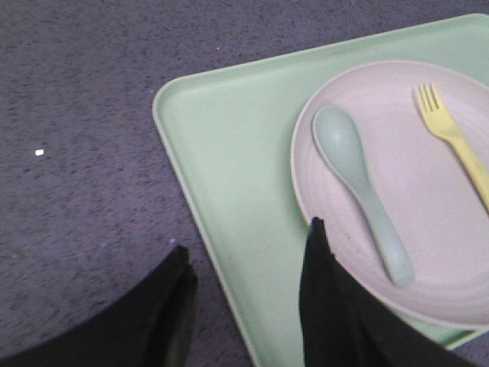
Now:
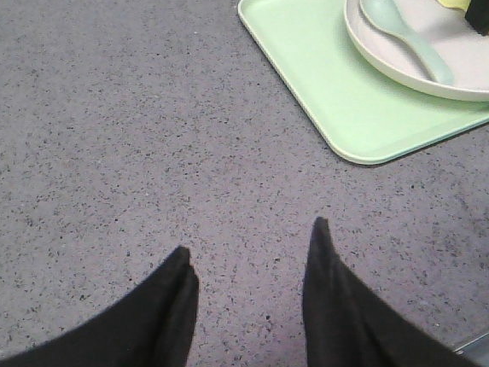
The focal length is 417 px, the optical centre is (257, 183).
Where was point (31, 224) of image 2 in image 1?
out of view
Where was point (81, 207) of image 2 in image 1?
out of view
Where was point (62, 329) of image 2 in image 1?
out of view
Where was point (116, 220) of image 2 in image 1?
out of view
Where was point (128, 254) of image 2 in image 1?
out of view
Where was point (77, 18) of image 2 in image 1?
out of view
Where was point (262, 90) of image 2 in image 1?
hidden
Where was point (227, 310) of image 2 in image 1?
out of view
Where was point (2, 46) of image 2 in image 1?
out of view
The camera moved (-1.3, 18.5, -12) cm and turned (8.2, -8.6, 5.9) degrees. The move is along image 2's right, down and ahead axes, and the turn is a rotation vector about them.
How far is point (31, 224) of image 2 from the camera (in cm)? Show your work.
Match in image 1: out of view, so can't triangulate
Estimated depth: about 32.5 cm
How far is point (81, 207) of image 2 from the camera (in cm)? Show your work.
Match in image 1: out of view, so can't triangulate
Estimated depth: about 33.2 cm
